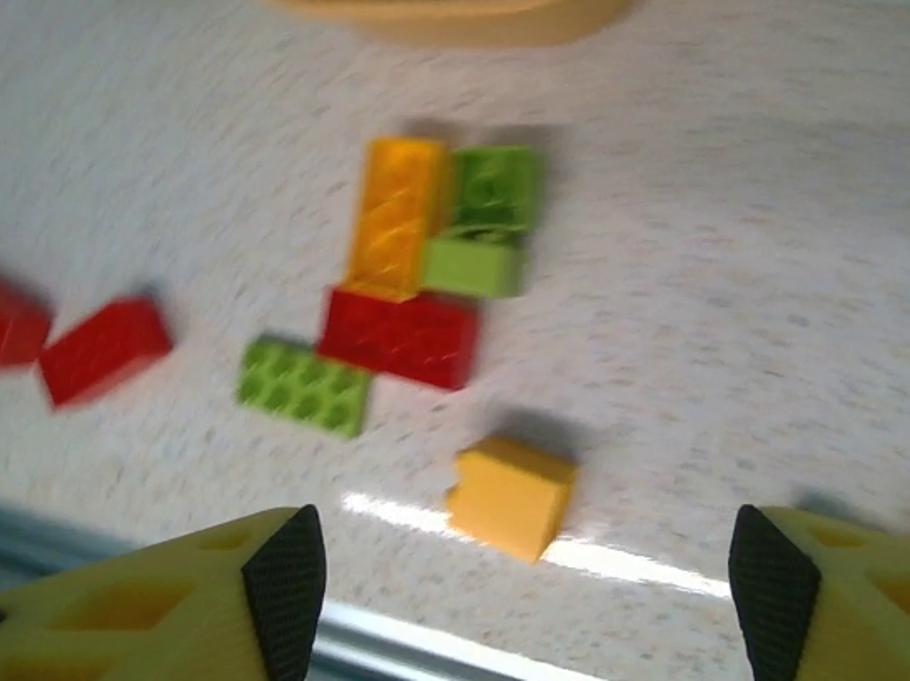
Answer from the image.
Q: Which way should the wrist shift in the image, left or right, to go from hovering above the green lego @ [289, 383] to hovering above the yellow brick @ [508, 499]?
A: Right.
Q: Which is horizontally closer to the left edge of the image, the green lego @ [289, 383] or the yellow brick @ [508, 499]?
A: The green lego.
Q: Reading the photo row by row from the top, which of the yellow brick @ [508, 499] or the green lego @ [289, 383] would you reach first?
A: The green lego.
